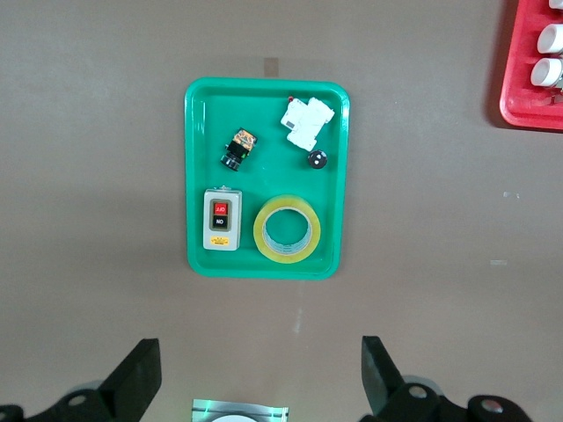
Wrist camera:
pixel [13, 272] distance from viewpoint ... 620 millimetres.
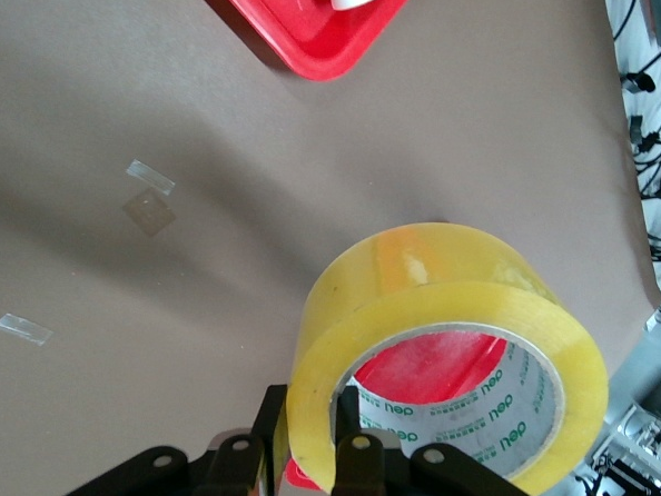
pixel [652, 1] distance from viewpoint ... 497 millimetres.
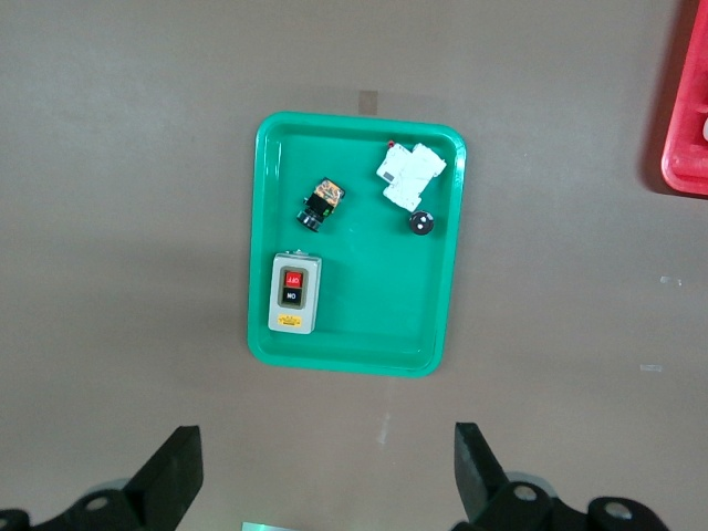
pixel [632, 233] distance from viewpoint ... 569 millimetres.
